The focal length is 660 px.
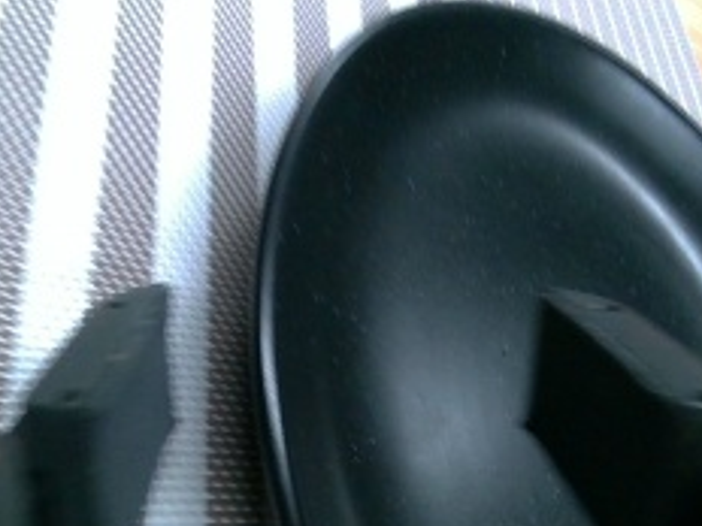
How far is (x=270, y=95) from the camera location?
0.519ft

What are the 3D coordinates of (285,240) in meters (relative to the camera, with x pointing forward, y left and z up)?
(0.093, 0.009, 0.003)

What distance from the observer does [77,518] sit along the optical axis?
6.4cm

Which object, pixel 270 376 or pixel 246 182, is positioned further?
pixel 246 182

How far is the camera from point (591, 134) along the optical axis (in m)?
0.205

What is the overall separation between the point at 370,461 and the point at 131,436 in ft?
0.158

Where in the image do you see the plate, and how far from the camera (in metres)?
(567, 237), 0.192 metres

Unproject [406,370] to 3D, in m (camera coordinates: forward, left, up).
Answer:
(0.130, -0.011, -0.021)

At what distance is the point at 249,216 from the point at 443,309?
4.8cm

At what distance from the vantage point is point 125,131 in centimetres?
13.1

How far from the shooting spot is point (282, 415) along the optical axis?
8.0 cm

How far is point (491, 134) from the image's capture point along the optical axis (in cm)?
18.2

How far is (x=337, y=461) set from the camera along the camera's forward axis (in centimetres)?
10.1

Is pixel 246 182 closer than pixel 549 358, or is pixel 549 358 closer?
pixel 549 358

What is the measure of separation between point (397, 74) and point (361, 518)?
10.0 centimetres

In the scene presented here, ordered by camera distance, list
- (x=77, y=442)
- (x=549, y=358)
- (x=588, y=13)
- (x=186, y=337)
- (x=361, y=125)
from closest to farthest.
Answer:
(x=77, y=442) < (x=549, y=358) < (x=186, y=337) < (x=361, y=125) < (x=588, y=13)

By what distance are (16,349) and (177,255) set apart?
0.035 meters

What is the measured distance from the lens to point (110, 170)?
0.412ft
